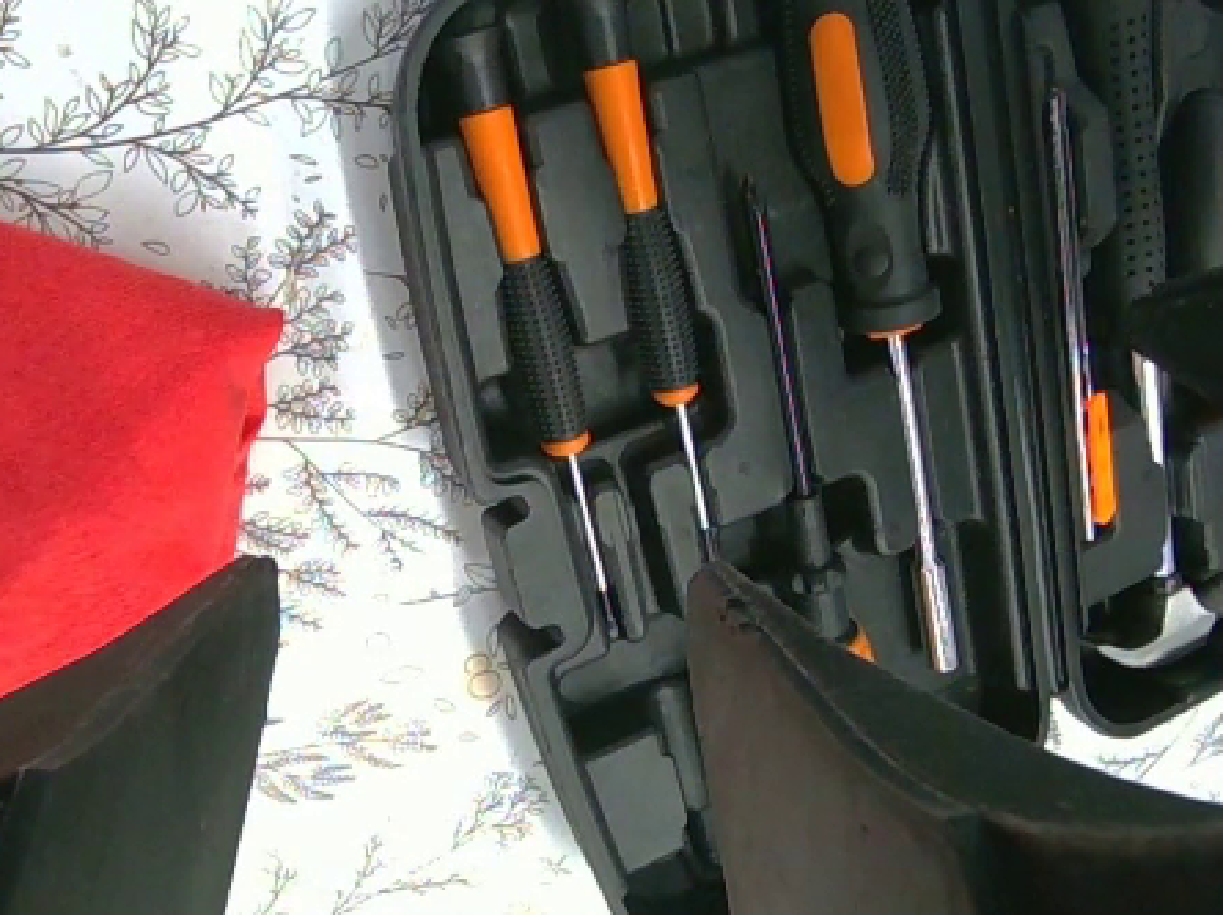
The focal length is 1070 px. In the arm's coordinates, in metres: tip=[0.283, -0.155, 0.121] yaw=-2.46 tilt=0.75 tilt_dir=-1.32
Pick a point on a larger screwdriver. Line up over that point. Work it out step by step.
Larger screwdriver: pixel (856, 70)
Going straight down, the gripper lands at: (317, 432)
Error right in the image ~ 0.118 m
Error up in the image ~ 0.082 m
Image right, in the arm's axes = (cos(yaw), sin(yaw)) = (cos(-2.46), sin(-2.46)) = (-0.777, -0.630)
Image up, in the arm's axes = (-sin(yaw), cos(yaw)) = (0.630, -0.777)
Move = error right * image right + error up * image up = 0.118 * (-0.777, -0.630) + 0.082 * (0.630, -0.777) = (-0.040, -0.138) m
Goal = tip + move = (0.283, -0.155) + (-0.040, -0.138) = (0.243, -0.293) m
Distance to move = sqrt((-0.040)**2 + (-0.138)**2) = 0.144 m
Lined up to begin with (within 0.02 m)? 0.144 >= 0.02, so no
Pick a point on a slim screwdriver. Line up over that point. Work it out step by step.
Slim screwdriver: pixel (537, 325)
Going straight down, the gripper lands at: (317, 432)
Error right in the image ~ 0.044 m
Error up in the image ~ 0.026 m
Image right, in the arm's axes = (cos(yaw), sin(yaw)) = (cos(-2.46), sin(-2.46)) = (-0.777, -0.630)
Image up, in the arm's axes = (-sin(yaw), cos(yaw)) = (0.630, -0.777)
Move = error right * image right + error up * image up = 0.044 * (-0.777, -0.630) + 0.026 * (0.630, -0.777) = (-0.018, -0.048) m
Goal = tip + move = (0.283, -0.155) + (-0.018, -0.048) = (0.265, -0.203) m
Distance to move = sqrt((-0.018)**2 + (-0.048)**2) = 0.051 m
Lined up to begin with (within 0.02 m)? 0.051 >= 0.02, so no
